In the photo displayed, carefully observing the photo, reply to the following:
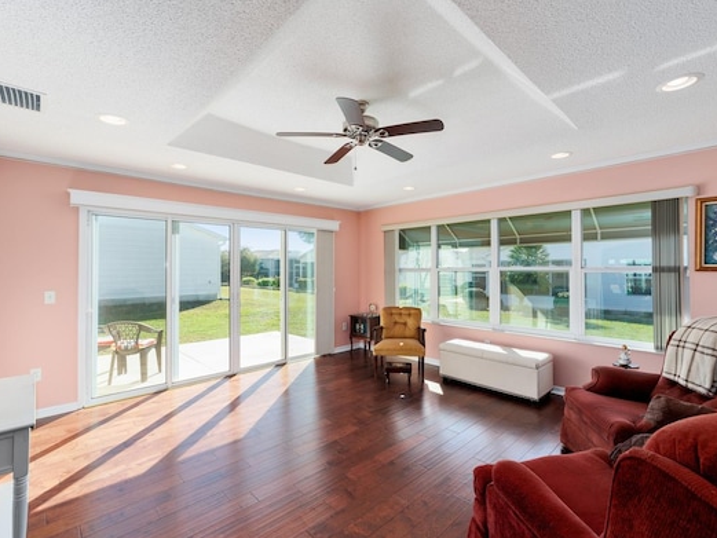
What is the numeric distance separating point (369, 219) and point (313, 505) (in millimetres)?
4700

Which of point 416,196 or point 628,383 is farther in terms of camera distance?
point 416,196

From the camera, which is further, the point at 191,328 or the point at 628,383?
the point at 191,328

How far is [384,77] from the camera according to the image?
88.9 inches

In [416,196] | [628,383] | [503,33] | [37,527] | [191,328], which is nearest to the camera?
[503,33]

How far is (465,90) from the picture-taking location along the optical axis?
237cm

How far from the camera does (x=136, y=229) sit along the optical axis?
4018 mm

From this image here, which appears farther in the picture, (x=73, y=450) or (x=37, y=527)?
(x=73, y=450)

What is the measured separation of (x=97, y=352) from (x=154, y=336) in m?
0.54

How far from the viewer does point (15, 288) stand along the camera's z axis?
3319mm

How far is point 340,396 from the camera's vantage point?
3.83 meters

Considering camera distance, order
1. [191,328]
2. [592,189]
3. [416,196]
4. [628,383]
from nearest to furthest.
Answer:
[628,383], [592,189], [191,328], [416,196]

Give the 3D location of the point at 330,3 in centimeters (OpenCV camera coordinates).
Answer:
(-13, -125, 163)

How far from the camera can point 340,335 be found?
5973 millimetres

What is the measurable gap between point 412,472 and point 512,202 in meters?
3.31

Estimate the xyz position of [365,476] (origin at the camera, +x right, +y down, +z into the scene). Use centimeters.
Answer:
(5, 144, 236)

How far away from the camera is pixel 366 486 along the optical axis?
2.26 m

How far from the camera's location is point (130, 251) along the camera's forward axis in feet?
13.0

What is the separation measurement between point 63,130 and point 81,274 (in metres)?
1.53

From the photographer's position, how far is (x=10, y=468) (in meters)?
1.43

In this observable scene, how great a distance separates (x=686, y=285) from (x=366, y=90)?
3353 millimetres

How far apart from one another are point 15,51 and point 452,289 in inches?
186

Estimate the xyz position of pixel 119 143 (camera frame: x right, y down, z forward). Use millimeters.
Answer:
(-2065, -1084, 3053)
